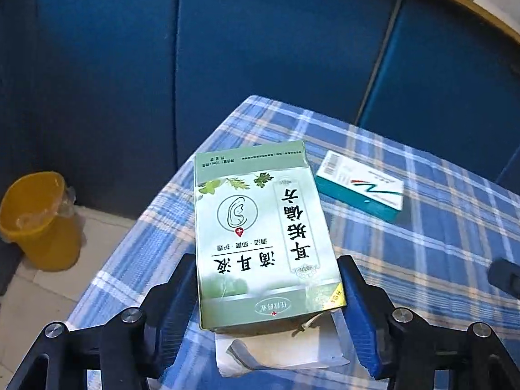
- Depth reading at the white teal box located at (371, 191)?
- 0.261 meters.
